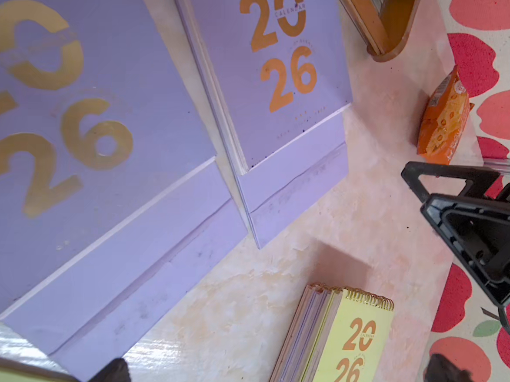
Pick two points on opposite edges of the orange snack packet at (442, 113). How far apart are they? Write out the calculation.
True size ≈ 6.7 cm
Endpoints: (426, 107), (465, 123)
Size in pixels = √((465 − 426)² + (123 − 107)²) = 42 px
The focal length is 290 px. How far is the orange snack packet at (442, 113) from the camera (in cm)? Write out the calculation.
Depth = focal length × true size / size in pixels = 290 × 6.7 / 42 = 46.3 cm
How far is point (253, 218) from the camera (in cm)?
26.5
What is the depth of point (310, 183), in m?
0.312
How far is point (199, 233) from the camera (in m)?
0.231
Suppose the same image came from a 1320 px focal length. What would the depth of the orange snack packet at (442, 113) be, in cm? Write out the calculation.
Depth = focal length × true size / size in pixels = 1320 × 6.7 / 42 = 210.6 cm
